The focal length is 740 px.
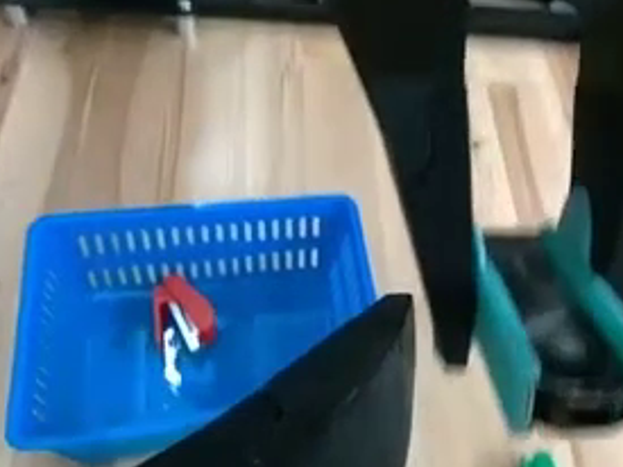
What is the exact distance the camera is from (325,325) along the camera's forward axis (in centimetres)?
41.3

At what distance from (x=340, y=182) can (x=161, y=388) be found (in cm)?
16.5

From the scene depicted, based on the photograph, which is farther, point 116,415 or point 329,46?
point 329,46

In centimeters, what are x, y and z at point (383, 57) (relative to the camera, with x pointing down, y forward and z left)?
(-2.6, 10.7, -1.1)

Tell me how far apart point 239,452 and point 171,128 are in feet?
1.46

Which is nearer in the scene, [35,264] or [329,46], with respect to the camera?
[35,264]

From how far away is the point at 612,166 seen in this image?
0.12 meters

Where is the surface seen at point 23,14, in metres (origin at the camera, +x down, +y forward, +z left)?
(-0.146, 0.535, 0.185)

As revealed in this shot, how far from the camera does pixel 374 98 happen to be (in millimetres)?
111

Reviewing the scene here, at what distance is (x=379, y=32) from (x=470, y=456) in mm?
313

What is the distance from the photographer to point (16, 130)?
0.49 m

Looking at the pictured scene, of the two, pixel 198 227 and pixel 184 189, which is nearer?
pixel 198 227

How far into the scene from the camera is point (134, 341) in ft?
1.33

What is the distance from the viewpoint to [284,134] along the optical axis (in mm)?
497

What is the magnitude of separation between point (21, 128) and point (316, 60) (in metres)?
0.19

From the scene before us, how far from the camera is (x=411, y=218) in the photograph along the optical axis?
0.12m

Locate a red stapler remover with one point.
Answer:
(182, 320)

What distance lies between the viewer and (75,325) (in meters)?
0.40
